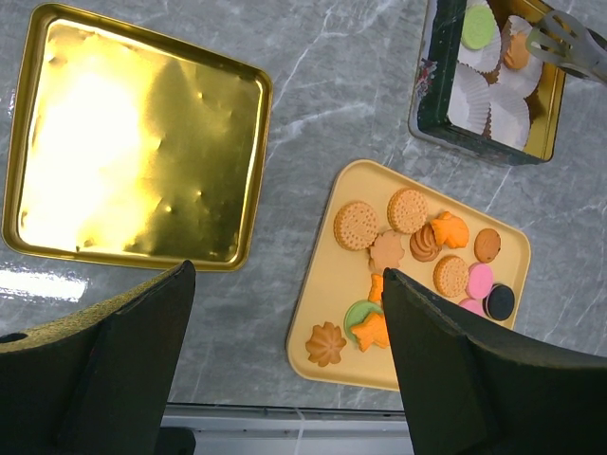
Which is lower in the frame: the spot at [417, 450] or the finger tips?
The spot at [417, 450].
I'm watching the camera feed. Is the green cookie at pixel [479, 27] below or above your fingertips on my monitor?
Above.
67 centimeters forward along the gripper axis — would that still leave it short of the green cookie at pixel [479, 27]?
No.
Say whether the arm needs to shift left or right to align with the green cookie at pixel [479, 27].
right
